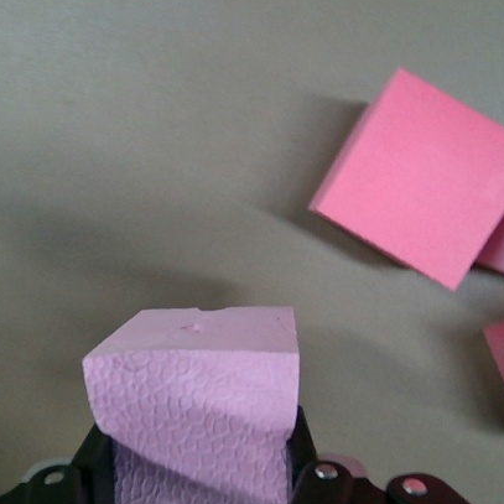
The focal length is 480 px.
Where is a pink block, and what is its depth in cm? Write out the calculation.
Pixel: (425, 176)
Opposite edges: (384, 251), (468, 108)
Apparent size = √((468 − 384)² + (251 − 108)²) = 166 px
True size ≈ 5.9 cm
Depth = focal length × true size / apparent size = 480 × 5.9 / 166 = 17.1 cm
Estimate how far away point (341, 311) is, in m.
0.240
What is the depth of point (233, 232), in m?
0.243
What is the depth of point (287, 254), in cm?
24.0
